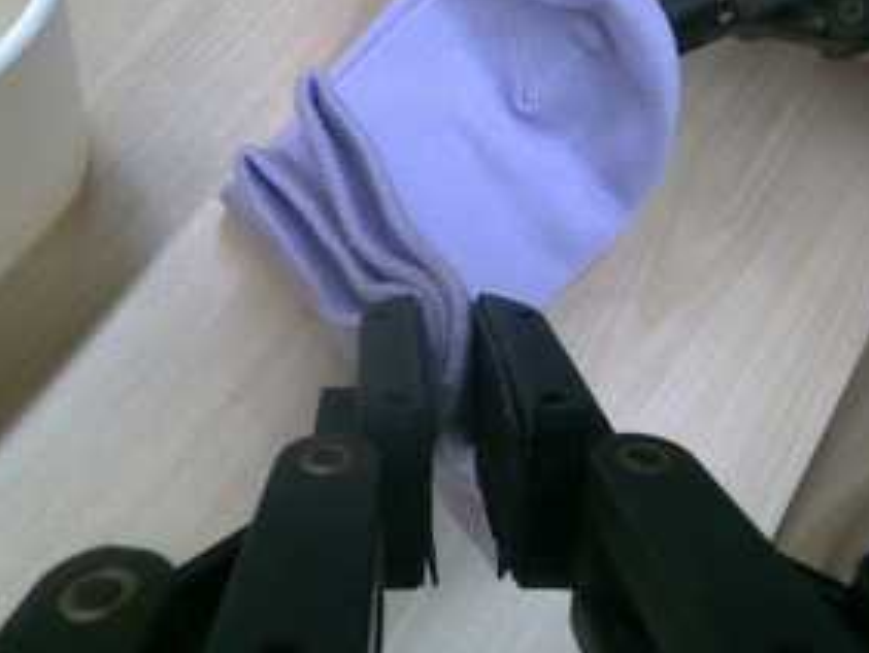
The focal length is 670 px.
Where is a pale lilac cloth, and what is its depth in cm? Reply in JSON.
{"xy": [456, 177], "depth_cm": 17.4}
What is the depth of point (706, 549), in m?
0.06
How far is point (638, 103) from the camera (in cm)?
17.1
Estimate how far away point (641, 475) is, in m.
0.07
